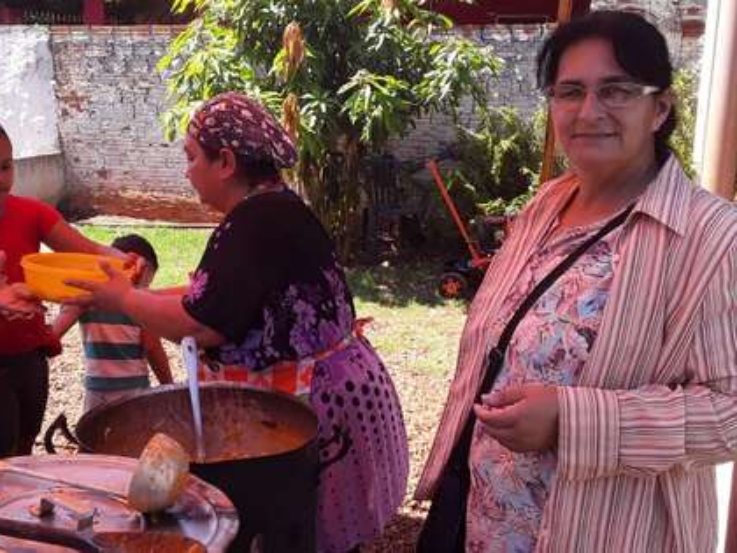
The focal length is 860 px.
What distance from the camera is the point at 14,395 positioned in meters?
2.85

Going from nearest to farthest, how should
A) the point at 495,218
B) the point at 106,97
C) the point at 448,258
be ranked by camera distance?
the point at 495,218, the point at 448,258, the point at 106,97

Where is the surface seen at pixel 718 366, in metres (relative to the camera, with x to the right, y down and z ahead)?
(0.57, 0.15, 1.46)

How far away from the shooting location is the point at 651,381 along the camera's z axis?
60.6 inches

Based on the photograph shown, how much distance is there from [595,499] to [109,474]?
908 millimetres

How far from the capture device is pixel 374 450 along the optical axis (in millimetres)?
2364

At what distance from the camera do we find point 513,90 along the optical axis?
30.0ft

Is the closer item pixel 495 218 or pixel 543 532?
pixel 543 532

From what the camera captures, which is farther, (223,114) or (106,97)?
(106,97)

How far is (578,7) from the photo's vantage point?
10894mm

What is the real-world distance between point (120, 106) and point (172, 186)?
1.25 m

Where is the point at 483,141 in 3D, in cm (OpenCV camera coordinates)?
(113, -134, 864)

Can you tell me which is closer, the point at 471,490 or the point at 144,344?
the point at 471,490

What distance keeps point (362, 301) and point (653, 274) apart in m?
5.99

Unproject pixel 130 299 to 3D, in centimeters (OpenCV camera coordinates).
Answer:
(-59, 6, 209)

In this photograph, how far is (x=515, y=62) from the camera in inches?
359

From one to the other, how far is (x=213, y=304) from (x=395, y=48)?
20.9ft

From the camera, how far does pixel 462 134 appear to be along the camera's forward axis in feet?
29.3

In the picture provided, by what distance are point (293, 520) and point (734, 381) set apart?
3.28ft

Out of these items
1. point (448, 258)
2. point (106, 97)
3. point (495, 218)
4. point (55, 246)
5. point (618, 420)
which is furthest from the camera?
point (106, 97)

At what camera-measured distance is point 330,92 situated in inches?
315

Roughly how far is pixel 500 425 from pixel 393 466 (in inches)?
38.5

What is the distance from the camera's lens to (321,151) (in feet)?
26.4
